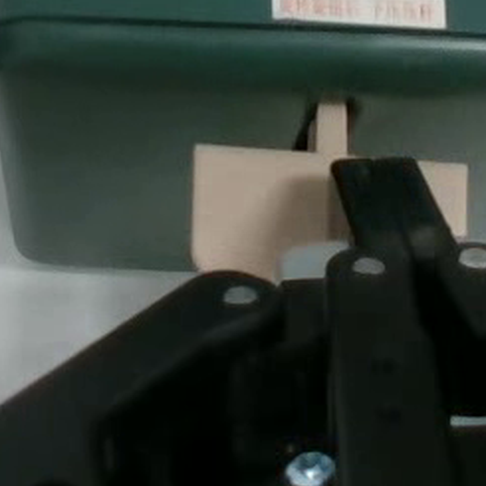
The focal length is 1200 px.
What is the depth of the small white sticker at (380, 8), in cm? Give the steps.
True size ≈ 3.0 cm
Endpoints: (271, 2), (446, 13)
Apparent size = √((446 - 271)² + (13 - 2)²) = 175 px
Distance from the camera = focal length × true size / apparent size = 1200 × 3.0 / 175 = 20.6 cm
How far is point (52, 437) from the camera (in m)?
0.116
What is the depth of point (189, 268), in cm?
33.5
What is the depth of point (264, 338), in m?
0.139
